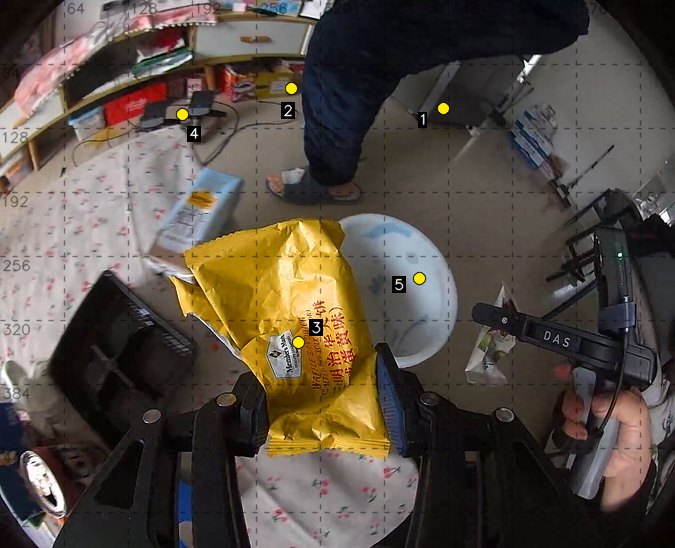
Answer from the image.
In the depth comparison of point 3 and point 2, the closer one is point 3.
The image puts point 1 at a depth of 113.3 centimetres.
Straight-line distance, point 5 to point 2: 108.7 centimetres.
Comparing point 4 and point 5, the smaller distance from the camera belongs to point 5.
